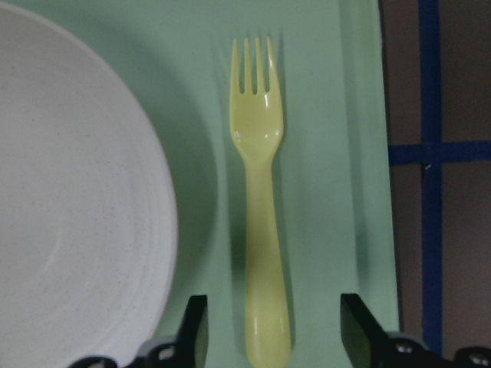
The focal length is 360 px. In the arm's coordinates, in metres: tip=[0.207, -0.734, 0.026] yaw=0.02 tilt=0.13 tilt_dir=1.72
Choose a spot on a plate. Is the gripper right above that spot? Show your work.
Plate: pixel (89, 218)
Going straight down, the gripper lands at: (272, 304)
Error right in the image ≈ -0.090 m
Error up in the image ≈ 0.045 m
Image right, in the arm's axes = (cos(yaw), sin(yaw)) = (cos(0.02), sin(0.02)) = (1.000, 0.020)
Image up, in the arm's axes = (-sin(yaw), cos(yaw)) = (-0.020, 1.000)
Move = error right * image right + error up * image up = -0.090 * (1.000, 0.020) + 0.045 * (-0.020, 1.000) = (-0.091, 0.043) m
Goal = tip + move = (0.207, -0.734) + (-0.091, 0.043) = (0.116, -0.691) m
Length of the move = sqrt((-0.091)^2 + 0.043^2) = 0.101 m
Lined up (within 0.02 m)? 0.101 >= 0.02, so no
